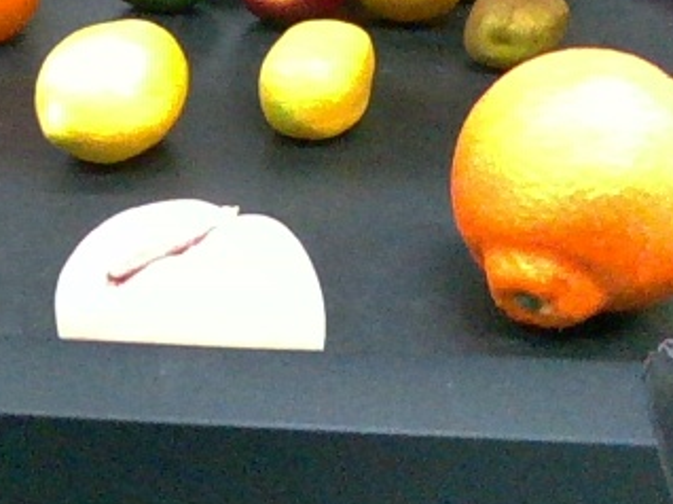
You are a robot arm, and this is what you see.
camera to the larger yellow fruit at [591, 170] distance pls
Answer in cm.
25.8 cm from the camera.
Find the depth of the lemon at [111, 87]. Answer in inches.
Estimated at 15.3 in.
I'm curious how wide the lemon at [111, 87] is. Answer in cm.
7.6 cm wide.
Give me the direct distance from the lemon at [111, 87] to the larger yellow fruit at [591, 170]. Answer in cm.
Best guess: 21.4 cm.
